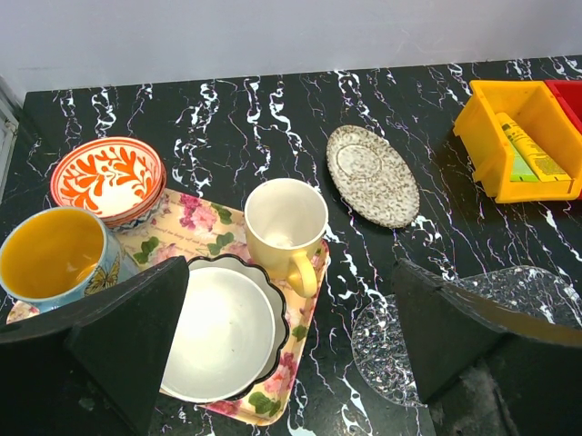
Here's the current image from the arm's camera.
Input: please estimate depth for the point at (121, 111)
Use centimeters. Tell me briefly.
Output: The point at (121, 111) appears at a camera distance of 53.3 cm.
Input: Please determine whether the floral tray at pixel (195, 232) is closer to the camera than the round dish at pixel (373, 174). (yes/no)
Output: Yes
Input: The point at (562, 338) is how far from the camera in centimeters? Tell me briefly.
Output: The camera is separated from the point at (562, 338) by 6.7 cm.
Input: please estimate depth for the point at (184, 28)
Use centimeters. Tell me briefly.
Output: The point at (184, 28) has a depth from the camera of 50.8 cm.
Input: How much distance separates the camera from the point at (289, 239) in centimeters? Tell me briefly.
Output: In this image, the depth of the point at (289, 239) is roughly 41.6 cm.
